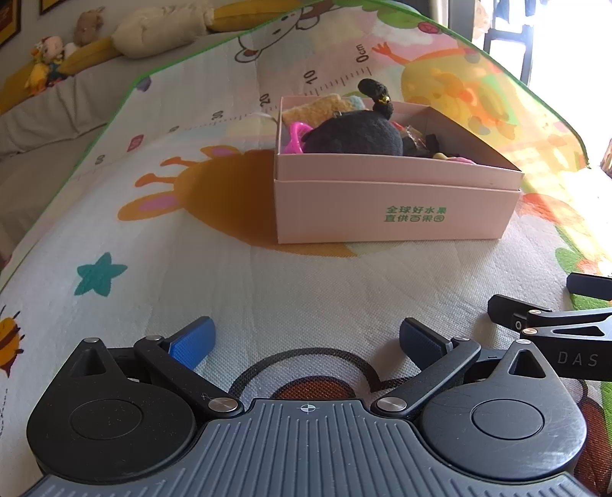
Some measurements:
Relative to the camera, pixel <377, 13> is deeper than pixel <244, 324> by 24.8 centimetres.
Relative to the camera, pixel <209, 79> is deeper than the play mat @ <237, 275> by 34.5 centimetres.
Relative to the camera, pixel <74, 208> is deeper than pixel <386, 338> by 9.2 centimetres.
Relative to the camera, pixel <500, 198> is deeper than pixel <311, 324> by 3.0 centimetres.
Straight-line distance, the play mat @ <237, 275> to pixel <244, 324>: 3.9 centimetres.
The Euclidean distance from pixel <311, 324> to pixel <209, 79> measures 60.4 centimetres.
